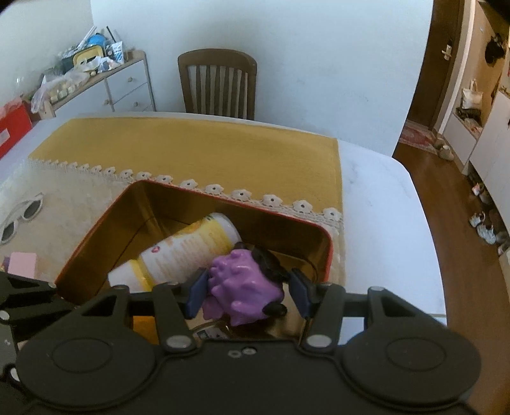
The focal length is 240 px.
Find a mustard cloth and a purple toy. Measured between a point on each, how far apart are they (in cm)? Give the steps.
Mustard cloth: at (289, 164), depth ≈ 31.8 cm
Purple toy: at (239, 290), depth ≈ 12.9 cm
Difference in the image plane ≈ 12.9 cm
Depth difference = 31.8 - 12.9 = 18.9 cm
Total distance = sqrt(difference in the image plane^2 + depth difference^2) = sqrt(12.9^2 + 18.9^2) = 22.9 cm
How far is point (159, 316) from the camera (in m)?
0.070
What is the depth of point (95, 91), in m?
0.703
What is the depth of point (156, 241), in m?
0.236
